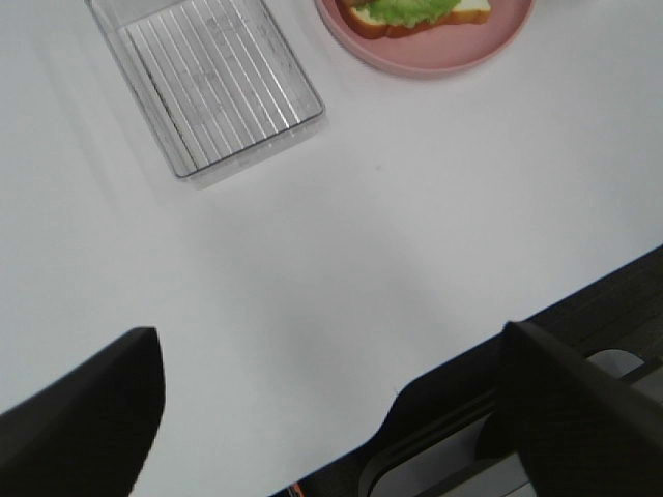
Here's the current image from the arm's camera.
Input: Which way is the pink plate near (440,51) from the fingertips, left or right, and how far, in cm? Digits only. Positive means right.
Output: 10.9
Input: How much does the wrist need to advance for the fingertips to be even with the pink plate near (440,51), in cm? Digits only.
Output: 40.0
